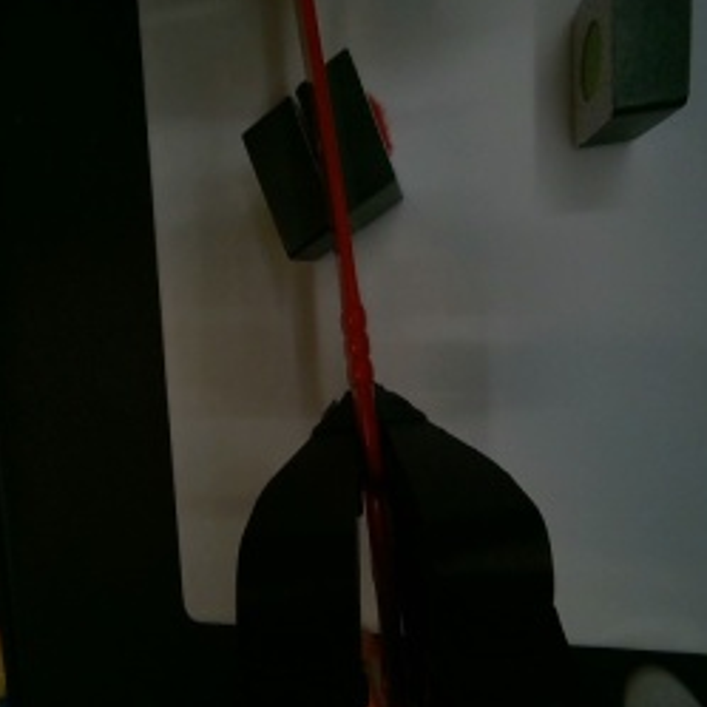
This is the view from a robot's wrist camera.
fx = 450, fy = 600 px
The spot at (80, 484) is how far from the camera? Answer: around 21.2 centimeters
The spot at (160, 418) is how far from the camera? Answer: around 20.2 centimeters
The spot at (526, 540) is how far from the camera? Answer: around 7.2 centimeters
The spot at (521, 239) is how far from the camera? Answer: around 17.0 centimeters
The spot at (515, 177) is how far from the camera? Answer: around 16.9 centimeters
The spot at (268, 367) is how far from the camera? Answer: around 19.2 centimeters
